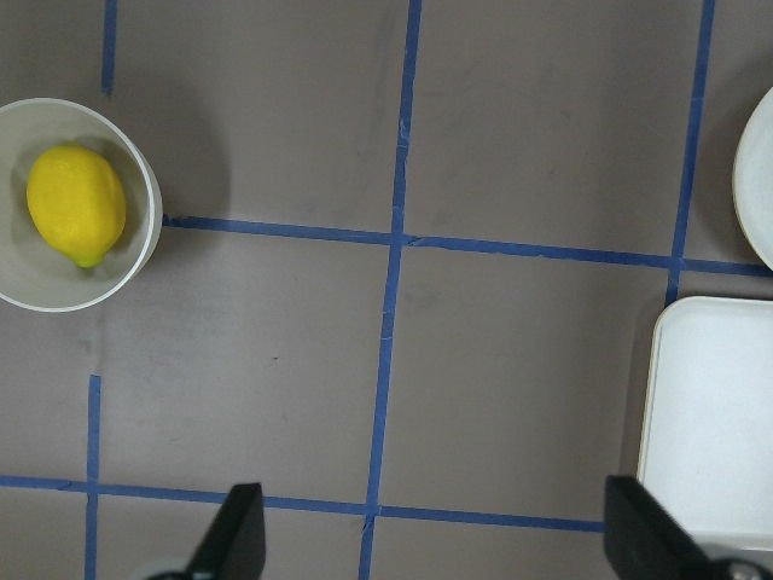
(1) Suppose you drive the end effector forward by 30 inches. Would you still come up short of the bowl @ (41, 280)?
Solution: No.
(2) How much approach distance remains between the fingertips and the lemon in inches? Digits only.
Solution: 10.2
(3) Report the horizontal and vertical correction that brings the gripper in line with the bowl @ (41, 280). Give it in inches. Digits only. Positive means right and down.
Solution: (-11.2, -1.3)
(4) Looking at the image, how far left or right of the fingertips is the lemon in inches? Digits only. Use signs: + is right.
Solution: -9.5
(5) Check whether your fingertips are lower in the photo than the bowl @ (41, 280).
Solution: Yes.
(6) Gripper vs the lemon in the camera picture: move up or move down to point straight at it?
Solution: up
